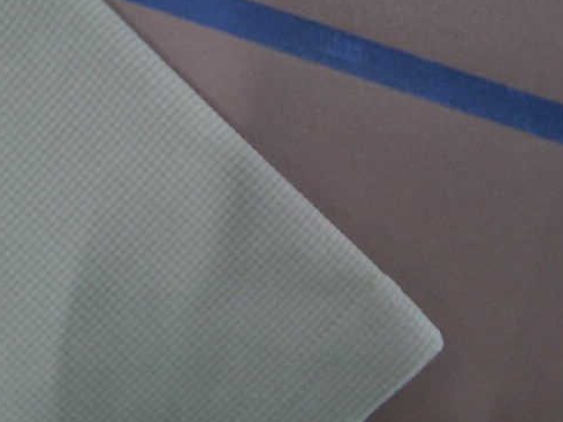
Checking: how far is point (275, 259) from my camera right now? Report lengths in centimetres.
approx. 14.1 cm
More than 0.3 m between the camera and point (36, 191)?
nope
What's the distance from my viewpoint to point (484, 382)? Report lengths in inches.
approx. 5.7 in
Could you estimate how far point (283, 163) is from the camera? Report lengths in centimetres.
approx. 14.0 cm
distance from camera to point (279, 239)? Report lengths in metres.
approx. 0.141 m
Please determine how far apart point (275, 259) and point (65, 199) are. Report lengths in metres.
approx. 0.057 m
